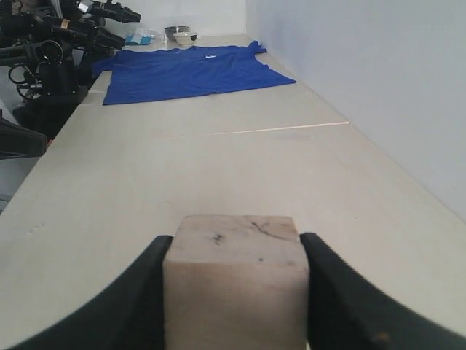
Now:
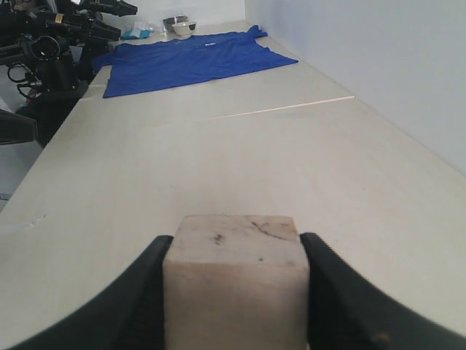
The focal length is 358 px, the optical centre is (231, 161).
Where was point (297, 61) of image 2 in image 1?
[295, 82]
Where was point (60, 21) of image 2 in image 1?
[65, 27]
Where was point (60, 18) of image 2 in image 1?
[66, 24]
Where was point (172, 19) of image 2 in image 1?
[174, 28]
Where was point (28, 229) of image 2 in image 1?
[26, 237]
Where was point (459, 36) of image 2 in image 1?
[452, 79]
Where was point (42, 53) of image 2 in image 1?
[45, 57]
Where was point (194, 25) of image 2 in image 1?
[195, 35]
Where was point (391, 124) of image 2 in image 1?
[383, 153]
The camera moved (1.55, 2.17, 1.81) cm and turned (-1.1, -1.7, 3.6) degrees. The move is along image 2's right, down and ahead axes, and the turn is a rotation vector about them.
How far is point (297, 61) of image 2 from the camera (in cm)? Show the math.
In image 1: (295, 82)
Lens distortion: small
With the camera's turn undone = (295, 82) rotated by (1.1, 1.7, -3.6) degrees = (301, 70)
Shift in y = 70 - 61 = 9 px, too small to triangulate
Estimated depth ≈ 114.2 cm
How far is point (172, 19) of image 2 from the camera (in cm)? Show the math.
In image 1: (174, 28)
Lens distortion: small
With the camera's turn undone = (174, 28) rotated by (1.1, 1.7, -3.6) degrees = (176, 24)
Shift in y = 24 - 19 = 5 px, too small to triangulate
Estimated depth ≈ 193.5 cm
